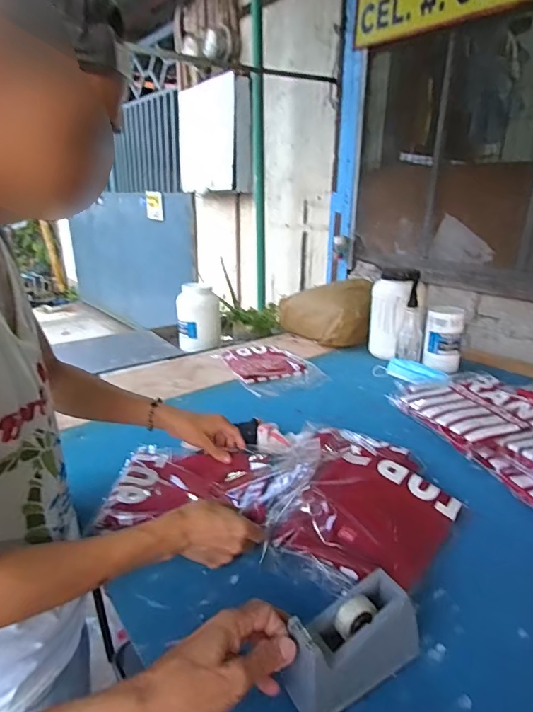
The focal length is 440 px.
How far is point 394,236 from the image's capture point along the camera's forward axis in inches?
71.55

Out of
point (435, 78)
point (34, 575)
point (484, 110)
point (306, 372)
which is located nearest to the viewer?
point (34, 575)

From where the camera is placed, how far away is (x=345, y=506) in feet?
2.059

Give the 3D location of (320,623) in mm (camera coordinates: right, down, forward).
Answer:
(54, 265, 423)

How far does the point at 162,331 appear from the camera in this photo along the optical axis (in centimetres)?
189.0

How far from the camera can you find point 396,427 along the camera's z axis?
928 millimetres

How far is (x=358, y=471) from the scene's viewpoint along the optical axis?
0.701m

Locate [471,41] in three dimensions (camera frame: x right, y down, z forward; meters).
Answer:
(0.672, -1.020, 1.447)

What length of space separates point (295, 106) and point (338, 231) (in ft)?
2.302

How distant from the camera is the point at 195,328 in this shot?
5.147 ft

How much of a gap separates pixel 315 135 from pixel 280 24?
1.877ft

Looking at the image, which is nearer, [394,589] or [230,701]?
[230,701]

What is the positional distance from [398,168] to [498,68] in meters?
0.443

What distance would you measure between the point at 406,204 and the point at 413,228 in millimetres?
101

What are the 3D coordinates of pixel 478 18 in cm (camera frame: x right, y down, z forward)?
(67.0, -105.7, 140.1)

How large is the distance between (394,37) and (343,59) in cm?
20.7

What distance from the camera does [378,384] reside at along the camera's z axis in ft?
3.695

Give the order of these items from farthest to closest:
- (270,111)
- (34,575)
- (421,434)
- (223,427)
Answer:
(270,111) > (421,434) > (223,427) > (34,575)

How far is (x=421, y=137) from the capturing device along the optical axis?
7.329 feet

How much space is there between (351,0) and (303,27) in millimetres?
413

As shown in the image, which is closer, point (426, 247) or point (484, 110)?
point (484, 110)

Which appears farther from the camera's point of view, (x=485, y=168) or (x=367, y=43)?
(x=367, y=43)

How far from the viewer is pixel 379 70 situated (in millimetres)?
1777
